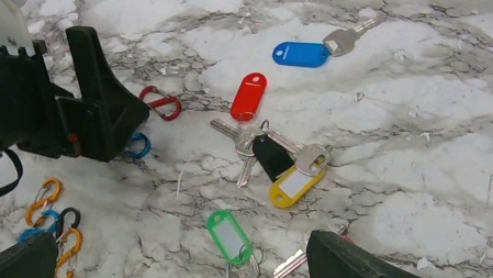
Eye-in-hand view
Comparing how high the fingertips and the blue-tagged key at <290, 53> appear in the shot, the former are lower.
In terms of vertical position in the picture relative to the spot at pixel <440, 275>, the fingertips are further up.
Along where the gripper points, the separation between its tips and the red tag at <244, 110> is 19.8 cm.
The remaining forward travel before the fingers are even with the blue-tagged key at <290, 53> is 23.9 cm.
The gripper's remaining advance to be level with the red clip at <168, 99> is 23.6 cm.
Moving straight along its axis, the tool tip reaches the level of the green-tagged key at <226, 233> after 10.3 cm.
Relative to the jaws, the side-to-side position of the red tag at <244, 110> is 4.6 cm to the right.
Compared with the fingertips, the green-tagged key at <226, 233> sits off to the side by 2.8 cm to the right.
